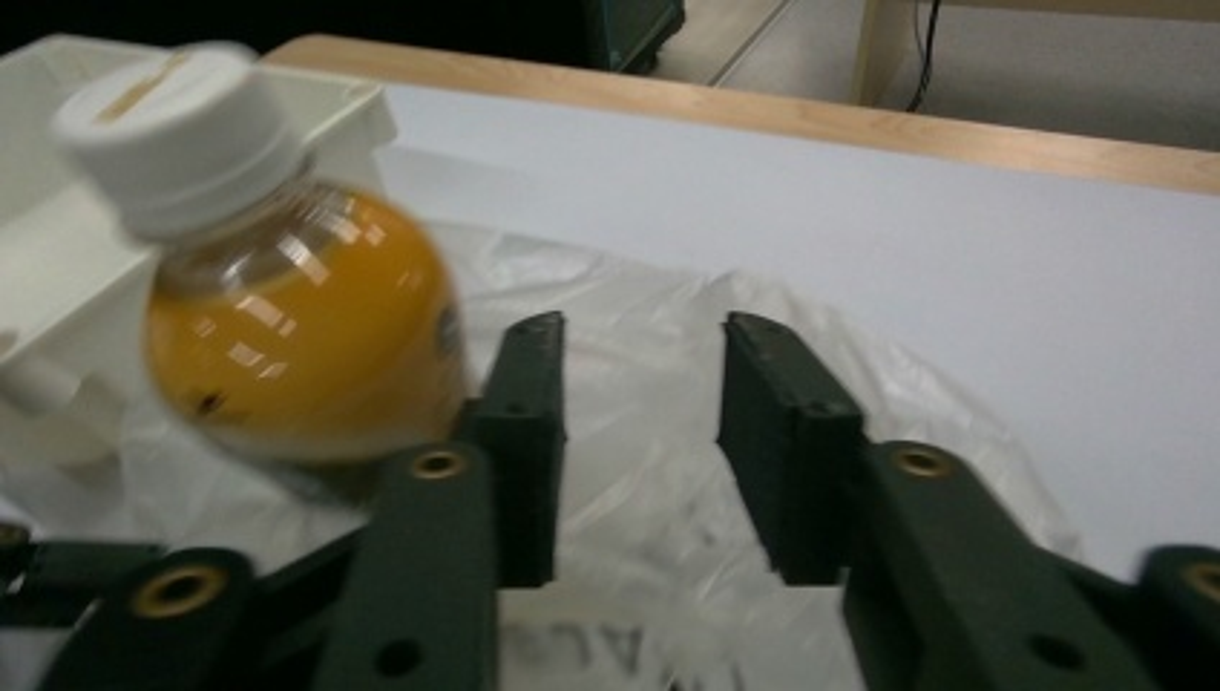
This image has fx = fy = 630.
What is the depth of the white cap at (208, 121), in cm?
9.0
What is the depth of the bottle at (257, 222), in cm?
10.5
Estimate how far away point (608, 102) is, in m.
0.456
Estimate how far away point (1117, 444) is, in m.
0.212
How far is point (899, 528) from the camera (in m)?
0.060
